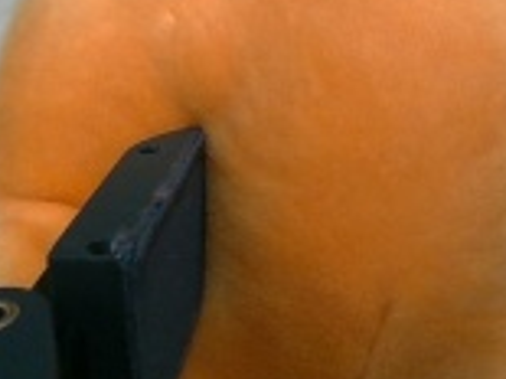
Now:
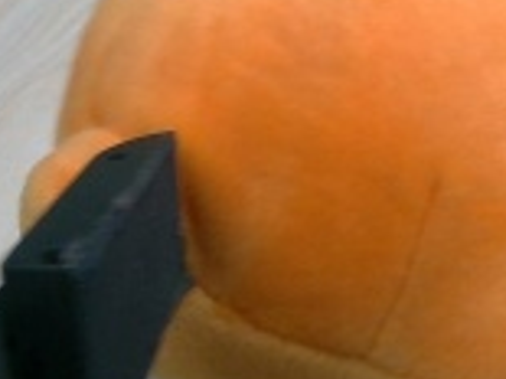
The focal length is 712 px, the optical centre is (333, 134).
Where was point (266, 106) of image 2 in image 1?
[85, 74]
